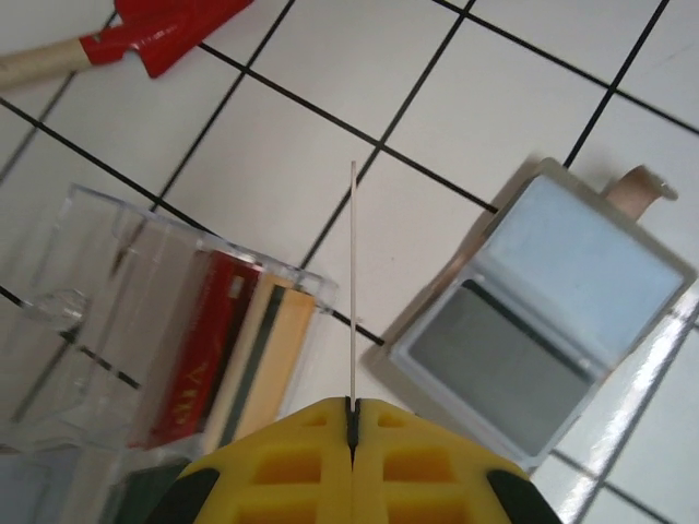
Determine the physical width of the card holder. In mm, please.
96 mm
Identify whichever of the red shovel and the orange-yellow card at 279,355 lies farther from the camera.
The red shovel
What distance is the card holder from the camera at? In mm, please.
232 mm
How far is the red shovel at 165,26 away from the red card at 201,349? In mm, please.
210 mm
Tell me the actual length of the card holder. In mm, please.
170 mm
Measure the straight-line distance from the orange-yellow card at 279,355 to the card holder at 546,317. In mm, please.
144 mm
